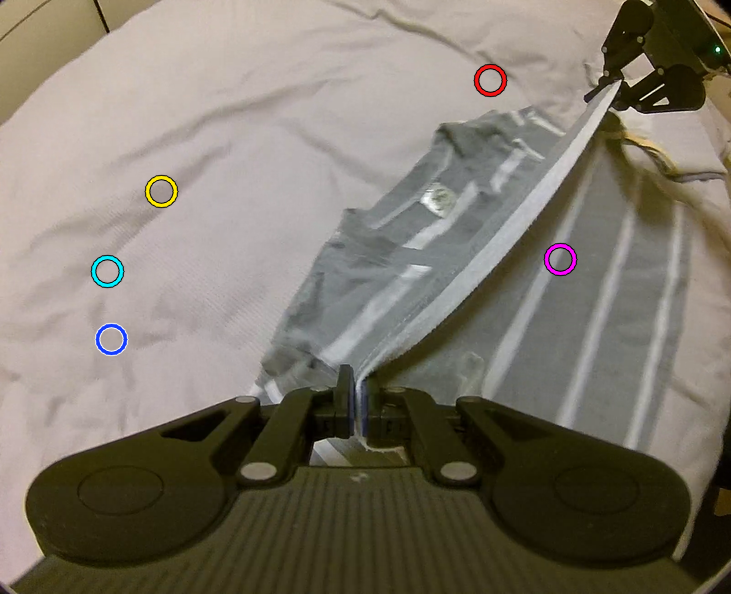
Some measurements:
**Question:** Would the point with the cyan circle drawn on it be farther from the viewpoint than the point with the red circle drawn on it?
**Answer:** No

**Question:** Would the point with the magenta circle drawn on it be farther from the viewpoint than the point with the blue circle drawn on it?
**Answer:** Yes

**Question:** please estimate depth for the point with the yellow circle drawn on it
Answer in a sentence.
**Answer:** In this image, the depth of the point with the yellow circle drawn on it is roughly 11.4 inches.

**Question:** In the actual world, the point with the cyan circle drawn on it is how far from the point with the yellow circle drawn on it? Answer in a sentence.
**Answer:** The point with the cyan circle drawn on it and the point with the yellow circle drawn on it are 3.8 inches apart.

